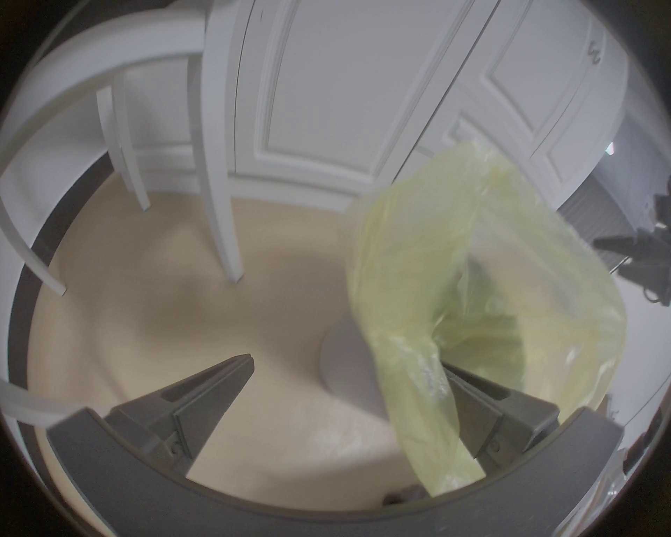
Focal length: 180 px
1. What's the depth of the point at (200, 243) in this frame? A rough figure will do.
Approx. 35 cm
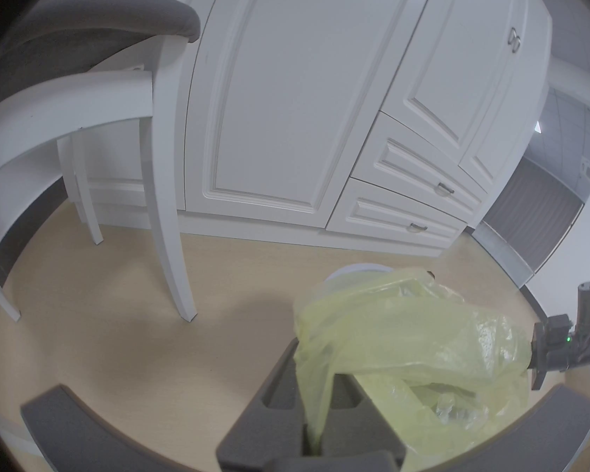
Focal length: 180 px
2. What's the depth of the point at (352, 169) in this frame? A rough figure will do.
Approx. 45 cm
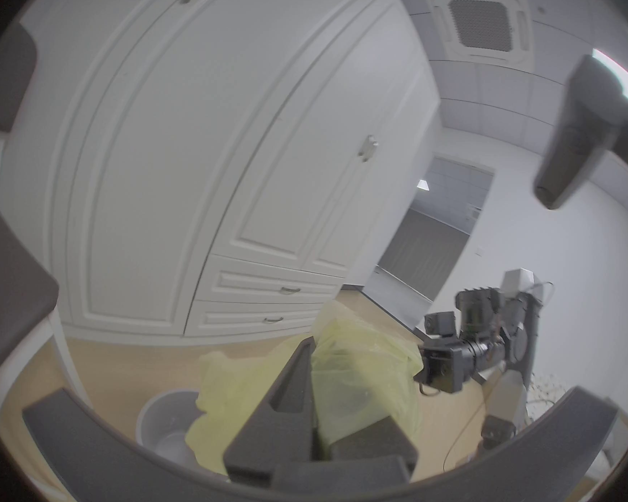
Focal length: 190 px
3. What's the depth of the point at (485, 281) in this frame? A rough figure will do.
Approx. 165 cm
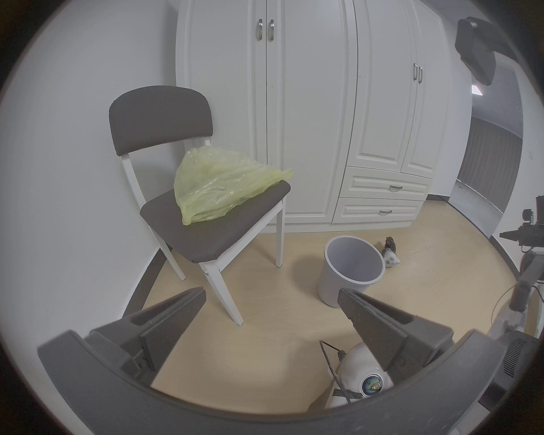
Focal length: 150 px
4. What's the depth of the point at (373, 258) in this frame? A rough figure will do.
Approx. 49 cm
